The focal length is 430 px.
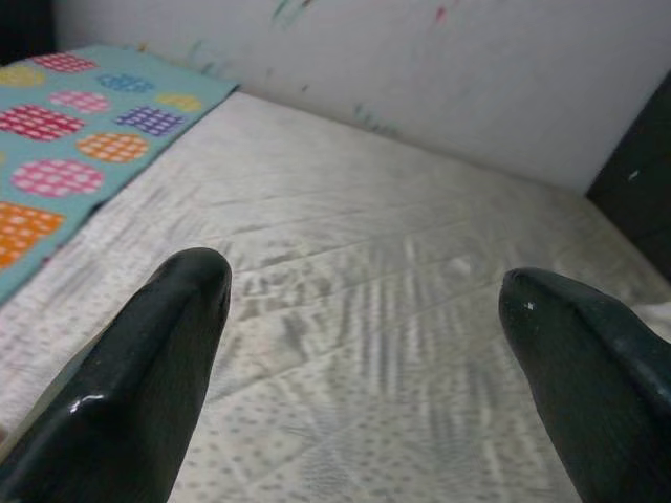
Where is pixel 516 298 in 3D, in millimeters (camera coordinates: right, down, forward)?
(39, 11, 95)

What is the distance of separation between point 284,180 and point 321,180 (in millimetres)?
92

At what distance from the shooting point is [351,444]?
0.466m

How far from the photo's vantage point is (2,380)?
1.378ft

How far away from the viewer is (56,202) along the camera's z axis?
25.81 inches

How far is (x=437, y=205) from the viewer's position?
1.052 meters

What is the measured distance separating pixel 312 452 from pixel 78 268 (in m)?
0.388

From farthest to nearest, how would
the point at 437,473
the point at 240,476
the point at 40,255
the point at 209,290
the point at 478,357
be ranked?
the point at 478,357, the point at 40,255, the point at 437,473, the point at 240,476, the point at 209,290

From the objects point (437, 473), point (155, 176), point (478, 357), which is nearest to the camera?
point (437, 473)

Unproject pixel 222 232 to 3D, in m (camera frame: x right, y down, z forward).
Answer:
(-0.196, -0.030, 0.714)

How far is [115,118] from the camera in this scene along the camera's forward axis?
0.929 metres

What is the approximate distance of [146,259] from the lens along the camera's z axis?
24.14 inches

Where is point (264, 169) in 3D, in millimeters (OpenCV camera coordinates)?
(-167, -179, 944)

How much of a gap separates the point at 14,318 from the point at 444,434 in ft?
1.683

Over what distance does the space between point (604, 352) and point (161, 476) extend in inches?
2.90

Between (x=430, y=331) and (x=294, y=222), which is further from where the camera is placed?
(x=294, y=222)

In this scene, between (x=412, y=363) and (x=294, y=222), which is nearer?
(x=412, y=363)

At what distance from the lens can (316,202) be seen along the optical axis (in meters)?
0.885

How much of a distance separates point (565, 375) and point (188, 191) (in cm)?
79.1

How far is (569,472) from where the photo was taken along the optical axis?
7.5cm

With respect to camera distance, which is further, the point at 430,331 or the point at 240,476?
the point at 430,331

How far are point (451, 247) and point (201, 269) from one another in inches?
33.46

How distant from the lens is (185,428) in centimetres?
7.6
